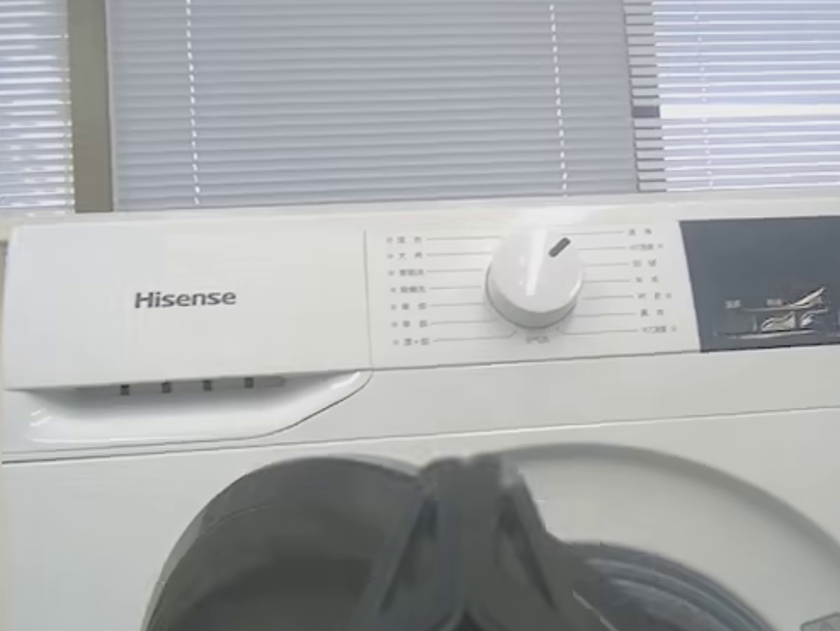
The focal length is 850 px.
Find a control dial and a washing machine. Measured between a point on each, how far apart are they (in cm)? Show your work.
Control dial: pixel (533, 284), depth: about 47.0 cm
Washing machine: pixel (721, 361), depth: about 48.8 cm
Gap across the image: about 11.8 cm
Depth gap = 48.8 - 47.0 = 1.8 cm
Total distance = sqrt(gap across the image^2 + depth gap^2) = sqrt(11.8^2 + 1.8^2) = 11.9 cm
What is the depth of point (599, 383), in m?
0.479
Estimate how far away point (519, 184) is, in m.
1.251
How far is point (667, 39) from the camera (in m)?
1.280
